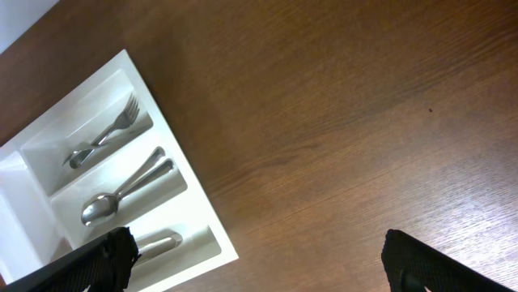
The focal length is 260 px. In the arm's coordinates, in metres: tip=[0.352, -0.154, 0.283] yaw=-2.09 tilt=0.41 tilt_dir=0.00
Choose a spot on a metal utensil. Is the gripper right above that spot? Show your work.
Metal utensil: pixel (99, 210)
Where the gripper would land: (300, 154)
Error right in the picture: about -0.331 m
Error up in the picture: about -0.103 m
Picture right, in the arm's axes = (cos(yaw), sin(yaw)) = (cos(-2.09), sin(-2.09)) = (-0.496, -0.868)
Picture up, in the arm's axes = (-sin(yaw), cos(yaw)) = (0.868, -0.496)
Move = error right * picture right + error up * picture up = -0.331 * (-0.496, -0.868) + (-0.103) * (0.868, -0.496) = (0.075, 0.338) m
New position = tip + move = (0.352, -0.154) + (0.075, 0.338) = (0.427, 0.184) m
Length of the move = sqrt(0.075^2 + 0.338^2) = 0.346 m
Lined up (within 0.02 m)? 0.346 >= 0.02, so no
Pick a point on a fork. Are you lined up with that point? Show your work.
Fork: pixel (126, 118)
Where the gripper would land: (300, 154)
Error right in the picture: about -0.280 m
Error up in the picture: about 0.052 m
Picture right, in the arm's axes = (cos(yaw), sin(yaw)) = (cos(-2.09), sin(-2.09)) = (-0.496, -0.868)
Picture up, in the arm's axes = (-sin(yaw), cos(yaw)) = (0.868, -0.496)
Move = error right * picture right + error up * picture up = -0.280 * (-0.496, -0.868) + 0.052 * (0.868, -0.496) = (0.184, 0.217) m
New position = tip + move = (0.352, -0.154) + (0.184, 0.217) = (0.536, 0.063) m
Length of the move = sqrt(0.184^2 + 0.217^2) = 0.285 m
Lined up (within 0.02 m)? 0.285 >= 0.02, so no
